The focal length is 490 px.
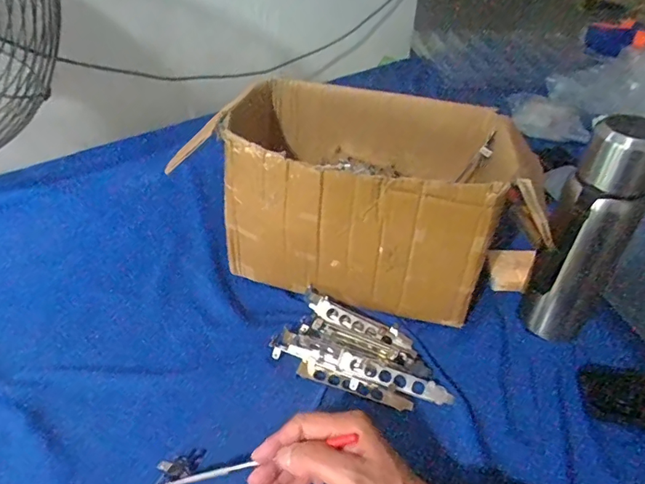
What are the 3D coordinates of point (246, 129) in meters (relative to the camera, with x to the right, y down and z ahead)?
(-0.092, -0.137, 0.590)

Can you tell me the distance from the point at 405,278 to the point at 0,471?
1.368 ft

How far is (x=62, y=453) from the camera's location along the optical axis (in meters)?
0.434

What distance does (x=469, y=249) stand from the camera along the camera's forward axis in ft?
1.636

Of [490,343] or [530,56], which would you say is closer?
[490,343]

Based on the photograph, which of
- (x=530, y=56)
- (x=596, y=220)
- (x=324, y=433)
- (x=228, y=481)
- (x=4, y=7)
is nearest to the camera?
(x=324, y=433)

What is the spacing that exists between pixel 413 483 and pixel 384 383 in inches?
5.82

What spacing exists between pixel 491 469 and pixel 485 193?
9.84 inches

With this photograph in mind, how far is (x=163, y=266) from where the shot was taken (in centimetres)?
61.9

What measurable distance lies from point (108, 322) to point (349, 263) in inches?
11.18

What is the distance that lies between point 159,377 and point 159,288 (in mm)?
126

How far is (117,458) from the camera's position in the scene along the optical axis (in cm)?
43.7

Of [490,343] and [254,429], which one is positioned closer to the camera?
[254,429]

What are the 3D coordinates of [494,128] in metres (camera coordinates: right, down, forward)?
(0.204, -0.134, 0.577)

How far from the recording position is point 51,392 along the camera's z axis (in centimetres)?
47.9

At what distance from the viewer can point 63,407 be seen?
0.467m

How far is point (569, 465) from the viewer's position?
44.0cm

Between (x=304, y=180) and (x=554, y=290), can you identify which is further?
(x=554, y=290)

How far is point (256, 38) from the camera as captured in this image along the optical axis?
1.324m

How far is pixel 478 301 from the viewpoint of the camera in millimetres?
598

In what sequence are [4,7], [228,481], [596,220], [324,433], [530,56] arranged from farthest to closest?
[530,56]
[4,7]
[596,220]
[228,481]
[324,433]

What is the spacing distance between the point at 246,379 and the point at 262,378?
1.7 cm

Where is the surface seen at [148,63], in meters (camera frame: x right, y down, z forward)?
(-0.444, -0.454, 1.242)
